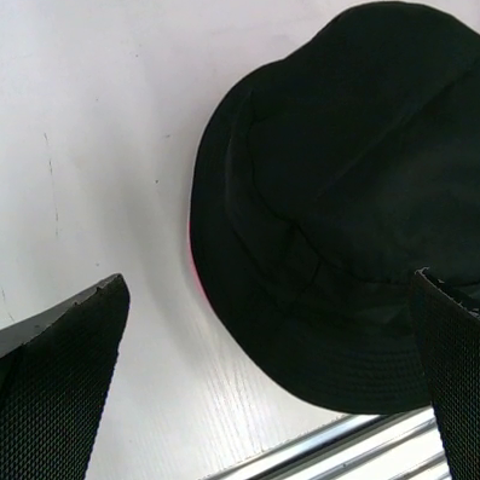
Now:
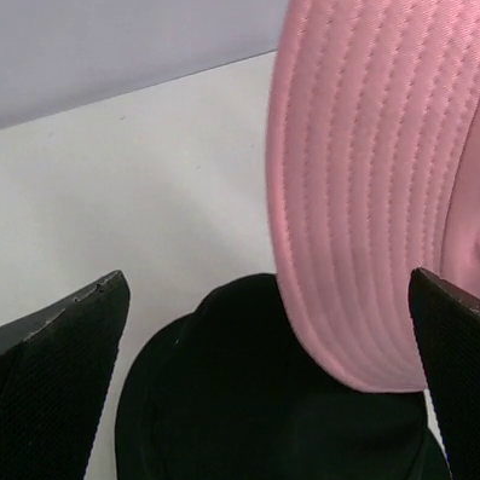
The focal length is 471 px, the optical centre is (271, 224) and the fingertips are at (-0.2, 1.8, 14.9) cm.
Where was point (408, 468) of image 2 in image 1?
out of view
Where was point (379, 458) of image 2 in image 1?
out of view
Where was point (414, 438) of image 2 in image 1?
out of view
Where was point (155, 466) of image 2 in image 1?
[242, 170]
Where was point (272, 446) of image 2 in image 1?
[377, 183]
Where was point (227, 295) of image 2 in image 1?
[363, 8]
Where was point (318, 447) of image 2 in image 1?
[428, 201]
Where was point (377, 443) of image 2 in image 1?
out of view
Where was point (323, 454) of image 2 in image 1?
[432, 209]
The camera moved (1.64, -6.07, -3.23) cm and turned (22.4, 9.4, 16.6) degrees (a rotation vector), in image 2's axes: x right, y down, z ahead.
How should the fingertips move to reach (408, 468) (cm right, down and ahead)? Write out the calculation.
Match in image 1: out of view, so can't triangulate
Estimated depth ≈ 24.5 cm
Right of the camera ≈ 7.2 cm
Down from the camera ≈ 12.9 cm
Offset = (right, down, depth) − fingertips = (7.2, 12.9, 24.5) − (-0.2, 1.8, 14.9) = (7.4, 11.1, 9.6) cm
Is that point where the fingertips would close? no
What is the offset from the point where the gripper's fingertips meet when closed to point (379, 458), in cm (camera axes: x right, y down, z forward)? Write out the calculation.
Match in image 1: out of view, so can't triangulate
Estimated depth ≈ 24.3 cm
Right of the camera = (x − centre x) × depth / focal length = (379 − 271) × 24.3 / 471 = 5.6 cm
Down from the camera = (y − centre y) × depth / focal length = (458 − 224) × 24.3 / 471 = 12.1 cm
Offset = (right, down, depth) − fingertips = (5.6, 12.1, 24.3) − (-0.2, 1.8, 14.9) = (5.8, 10.3, 9.4) cm
Is that point where the fingertips would close? no
